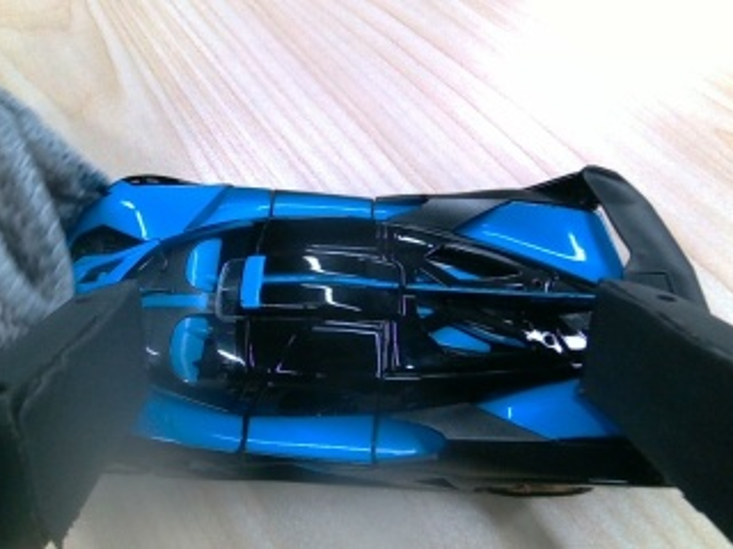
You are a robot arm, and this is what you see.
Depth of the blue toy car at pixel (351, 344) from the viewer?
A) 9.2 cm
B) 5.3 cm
A)
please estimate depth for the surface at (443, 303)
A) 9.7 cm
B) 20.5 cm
A)
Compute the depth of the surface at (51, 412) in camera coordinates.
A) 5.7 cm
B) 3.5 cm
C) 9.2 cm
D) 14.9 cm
A)
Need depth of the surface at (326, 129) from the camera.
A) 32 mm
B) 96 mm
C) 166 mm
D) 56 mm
C)
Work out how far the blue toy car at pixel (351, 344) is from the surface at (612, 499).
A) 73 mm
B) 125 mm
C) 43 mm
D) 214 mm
A)
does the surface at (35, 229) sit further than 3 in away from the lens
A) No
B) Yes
B)
